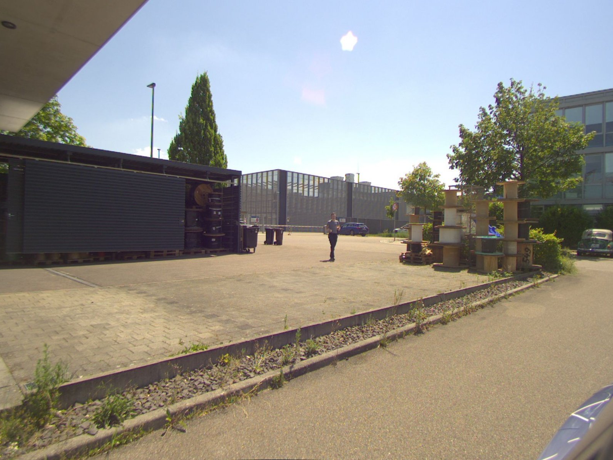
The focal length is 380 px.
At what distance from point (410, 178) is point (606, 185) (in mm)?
13578

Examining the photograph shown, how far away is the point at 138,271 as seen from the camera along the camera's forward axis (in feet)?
32.4

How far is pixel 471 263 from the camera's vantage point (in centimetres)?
1394

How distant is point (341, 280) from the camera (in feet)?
30.3

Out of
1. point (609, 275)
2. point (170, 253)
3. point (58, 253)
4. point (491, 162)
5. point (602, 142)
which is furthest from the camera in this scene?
point (602, 142)

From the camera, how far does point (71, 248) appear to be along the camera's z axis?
38.4 ft

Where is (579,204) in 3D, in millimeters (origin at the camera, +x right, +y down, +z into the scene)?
(18428, -1681, 27185)

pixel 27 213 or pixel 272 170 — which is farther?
pixel 272 170

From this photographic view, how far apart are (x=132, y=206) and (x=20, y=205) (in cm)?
333

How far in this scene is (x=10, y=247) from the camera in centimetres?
1062

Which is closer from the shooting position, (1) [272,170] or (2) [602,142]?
(2) [602,142]

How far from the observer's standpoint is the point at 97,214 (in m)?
12.3

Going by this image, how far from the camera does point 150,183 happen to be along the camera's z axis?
537 inches

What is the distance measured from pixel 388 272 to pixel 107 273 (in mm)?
7623

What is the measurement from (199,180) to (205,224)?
2669 mm

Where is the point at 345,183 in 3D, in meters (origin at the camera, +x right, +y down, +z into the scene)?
(6.83, -7.96, 68.01)

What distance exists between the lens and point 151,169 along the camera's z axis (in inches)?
580

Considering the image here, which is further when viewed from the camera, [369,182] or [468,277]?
[369,182]

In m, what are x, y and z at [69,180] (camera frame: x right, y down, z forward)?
(-7.59, -1.52, 11.63)

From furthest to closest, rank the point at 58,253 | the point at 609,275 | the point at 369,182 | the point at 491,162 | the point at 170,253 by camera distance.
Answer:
the point at 369,182 → the point at 491,162 → the point at 170,253 → the point at 609,275 → the point at 58,253

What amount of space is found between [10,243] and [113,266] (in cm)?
312

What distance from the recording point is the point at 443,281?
9759mm

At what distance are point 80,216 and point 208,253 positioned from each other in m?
5.18
